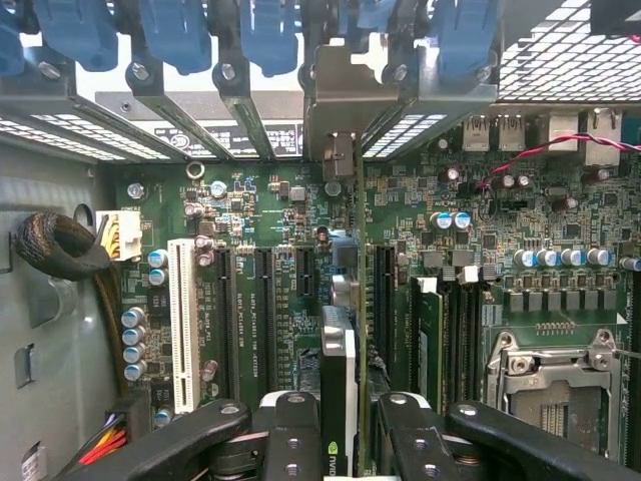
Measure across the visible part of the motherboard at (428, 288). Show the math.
Real span ≈ 27.4 cm
Endpoints: (124, 265), (634, 304)
Apparent span = sqrt((634 - 124)^2 + (304 - 265)^2) = 511 px
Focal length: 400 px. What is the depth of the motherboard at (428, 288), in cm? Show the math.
Depth = focal length * real span / apparent span = 400 * 27.4 / 511 = 21.4 cm
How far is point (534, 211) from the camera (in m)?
0.209
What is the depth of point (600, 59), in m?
0.123
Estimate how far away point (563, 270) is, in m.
0.211
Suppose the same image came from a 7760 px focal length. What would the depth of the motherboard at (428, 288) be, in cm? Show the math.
Depth = focal length * real span / apparent span = 7760 * 27.4 / 511 = 416.1 cm
